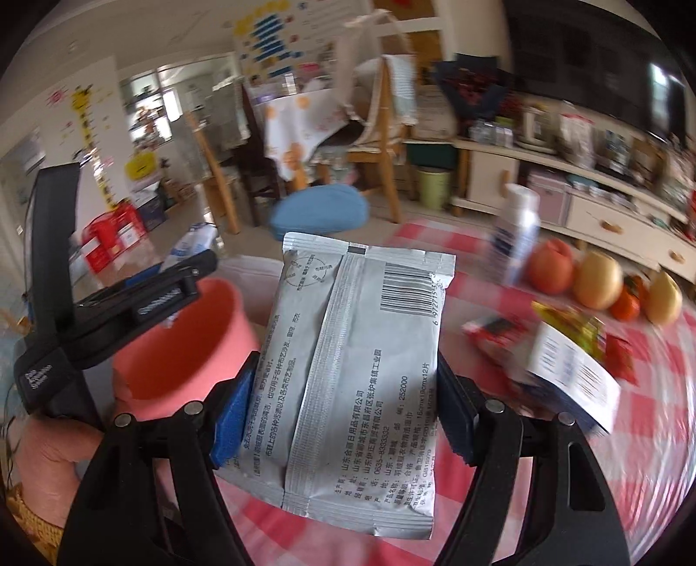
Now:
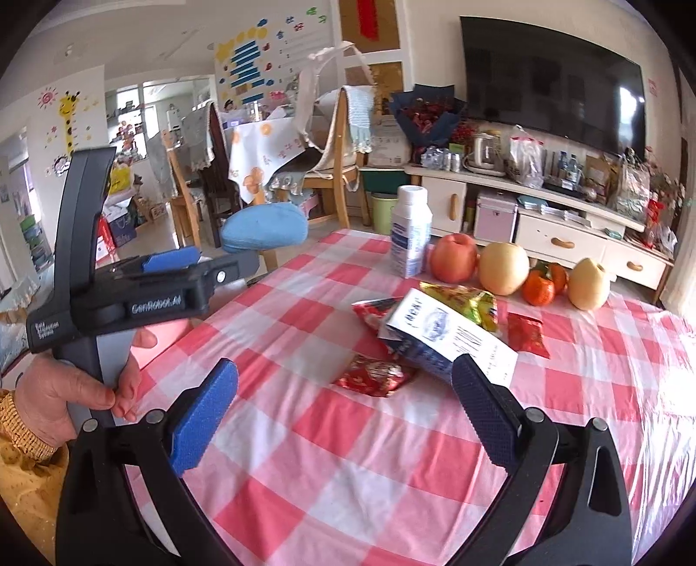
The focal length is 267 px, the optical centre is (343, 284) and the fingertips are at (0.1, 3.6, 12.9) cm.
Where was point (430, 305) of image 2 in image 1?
[561, 343]
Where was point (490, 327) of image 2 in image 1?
[597, 355]
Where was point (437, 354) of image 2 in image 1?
[570, 400]
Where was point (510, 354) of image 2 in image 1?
[615, 386]
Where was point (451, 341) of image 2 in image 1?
[577, 382]
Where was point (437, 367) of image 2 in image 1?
[568, 411]
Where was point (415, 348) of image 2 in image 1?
[551, 395]
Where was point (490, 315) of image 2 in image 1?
[596, 342]
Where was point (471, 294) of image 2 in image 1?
[582, 319]
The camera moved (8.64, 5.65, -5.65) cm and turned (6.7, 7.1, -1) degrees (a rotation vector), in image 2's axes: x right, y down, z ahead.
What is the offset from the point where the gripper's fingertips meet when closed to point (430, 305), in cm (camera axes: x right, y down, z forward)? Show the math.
Match in image 1: (561, 343)
Lens distortion: too large to triangulate
Estimated depth ≈ 24.3 cm
Right of the camera ≈ 8.2 cm
Down from the camera ≈ 2.0 cm
Offset = (right, down, depth) - fingertips = (8.2, 2.0, 24.3) - (0.1, 3.6, 12.9) = (8.1, -1.6, 11.4) cm
Would the fingertips close on that exact spot? no
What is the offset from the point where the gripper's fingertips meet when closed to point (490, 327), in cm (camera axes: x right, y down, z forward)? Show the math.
Match in image 1: (597, 355)
Lens distortion: too large to triangulate
Estimated depth ≈ 25.9 cm
Right of the camera ≈ 16.1 cm
Down from the camera ≈ 4.7 cm
Offset = (right, down, depth) - fingertips = (16.1, 4.7, 25.9) - (0.1, 3.6, 12.9) = (16.0, 1.1, 13.0) cm
Would the fingertips close on that exact spot? no
